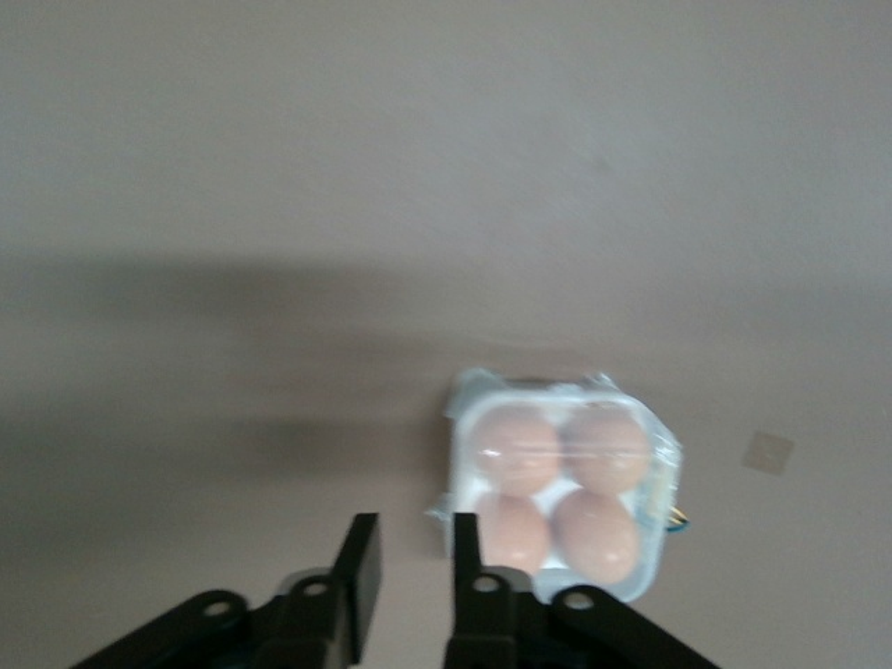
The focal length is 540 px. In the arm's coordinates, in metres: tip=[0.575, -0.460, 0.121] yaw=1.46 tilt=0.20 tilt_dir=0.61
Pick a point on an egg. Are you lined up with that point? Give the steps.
Egg: pixel (510, 535)
Spot straight below the gripper: (398, 402)
Gap right in the picture ≈ 0.048 m
Gap up in the picture ≈ -0.050 m
Picture right, in the arm's axes = (cos(yaw), sin(yaw)) = (cos(1.46), sin(1.46)) = (0.111, 0.994)
Picture up, in the arm's axes = (-sin(yaw), cos(yaw)) = (-0.994, 0.111)
Move = gap right · picture right + gap up · picture up = 0.048 · (0.111, 0.994) + (-0.050) · (-0.994, 0.111) = (0.055, 0.042) m
New position = tip + move = (0.575, -0.460) + (0.055, 0.042) = (0.630, -0.418) m
Length of the move = √(0.055² + 0.042²) = 0.069 m
Lined up (within 0.02 m)? 0.069 ≥ 0.02, so no
